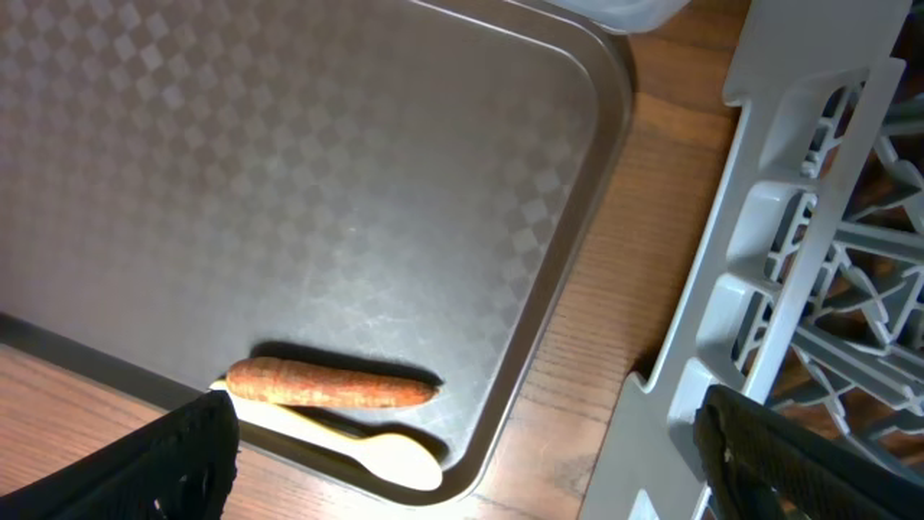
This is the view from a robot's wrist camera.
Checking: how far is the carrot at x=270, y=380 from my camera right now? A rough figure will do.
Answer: ~0.28 meters
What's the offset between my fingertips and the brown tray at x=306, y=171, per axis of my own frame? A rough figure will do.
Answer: Left by 0.09 meters, up by 0.00 meters, forward by 0.20 meters
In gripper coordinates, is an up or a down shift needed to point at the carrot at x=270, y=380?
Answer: Down
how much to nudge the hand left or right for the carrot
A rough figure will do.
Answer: Left by 0.11 meters
